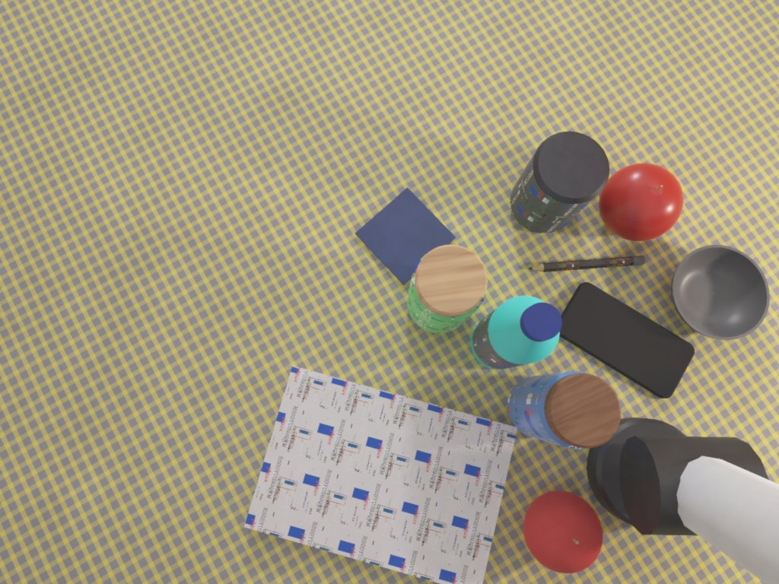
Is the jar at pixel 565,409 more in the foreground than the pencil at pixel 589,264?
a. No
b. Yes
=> b
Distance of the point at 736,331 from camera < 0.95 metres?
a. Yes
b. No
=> a
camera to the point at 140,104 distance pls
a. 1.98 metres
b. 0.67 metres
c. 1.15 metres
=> b
